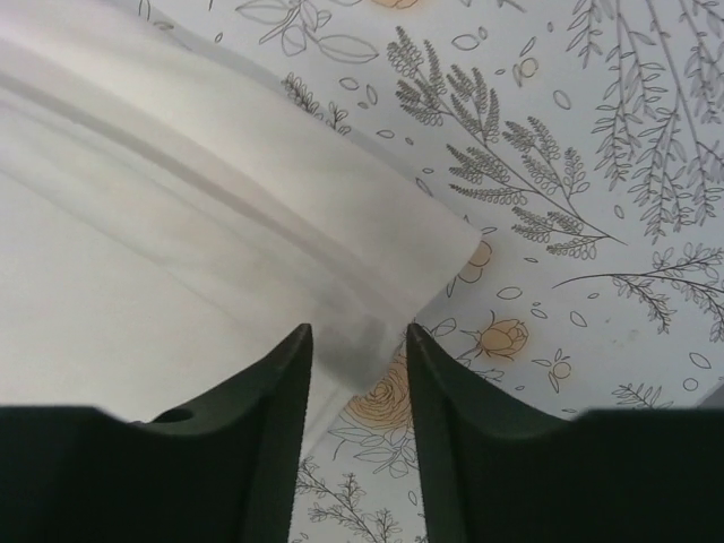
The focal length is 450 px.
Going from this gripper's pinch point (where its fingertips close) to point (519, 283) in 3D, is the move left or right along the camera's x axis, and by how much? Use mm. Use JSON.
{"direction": "right", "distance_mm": 64}

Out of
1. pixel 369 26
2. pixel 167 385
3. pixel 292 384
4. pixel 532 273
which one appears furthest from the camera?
pixel 167 385

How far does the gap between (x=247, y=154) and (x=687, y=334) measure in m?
0.189

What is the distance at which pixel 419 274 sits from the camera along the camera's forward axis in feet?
0.530

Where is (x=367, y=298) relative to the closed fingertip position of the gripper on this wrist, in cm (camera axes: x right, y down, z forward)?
(0.3, -1.1, 1.7)

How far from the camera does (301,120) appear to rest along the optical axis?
15.7 cm

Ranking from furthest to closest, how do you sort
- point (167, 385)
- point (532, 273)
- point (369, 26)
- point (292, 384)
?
point (167, 385), point (532, 273), point (369, 26), point (292, 384)

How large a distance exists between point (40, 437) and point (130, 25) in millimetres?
166

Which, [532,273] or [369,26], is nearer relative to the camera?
[369,26]

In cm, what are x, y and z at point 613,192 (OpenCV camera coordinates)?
(9.4, -3.1, 16.4)

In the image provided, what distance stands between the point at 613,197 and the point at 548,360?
70 millimetres

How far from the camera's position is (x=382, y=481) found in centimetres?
20.7

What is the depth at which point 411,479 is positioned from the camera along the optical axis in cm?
20.6

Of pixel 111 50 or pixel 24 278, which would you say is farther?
pixel 24 278

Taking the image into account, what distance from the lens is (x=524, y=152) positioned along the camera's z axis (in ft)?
0.529

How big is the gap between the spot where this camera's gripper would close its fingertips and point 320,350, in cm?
3.5

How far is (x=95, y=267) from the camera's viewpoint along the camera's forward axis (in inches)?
7.09

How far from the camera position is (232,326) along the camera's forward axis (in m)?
0.186

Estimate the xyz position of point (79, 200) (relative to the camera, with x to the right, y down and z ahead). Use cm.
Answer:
(-11.0, -3.0, 17.2)

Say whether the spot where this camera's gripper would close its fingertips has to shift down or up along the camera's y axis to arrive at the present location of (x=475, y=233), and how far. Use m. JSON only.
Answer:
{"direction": "up", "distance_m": 0.034}

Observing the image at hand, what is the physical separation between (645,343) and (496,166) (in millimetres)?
98

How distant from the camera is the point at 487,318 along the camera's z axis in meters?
0.181

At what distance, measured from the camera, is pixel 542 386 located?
0.189 meters

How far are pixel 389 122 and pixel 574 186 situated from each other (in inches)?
2.85

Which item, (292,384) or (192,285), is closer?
(292,384)

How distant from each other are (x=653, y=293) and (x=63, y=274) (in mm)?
239

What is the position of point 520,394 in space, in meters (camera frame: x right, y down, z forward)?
(0.068, 0.051, 0.191)
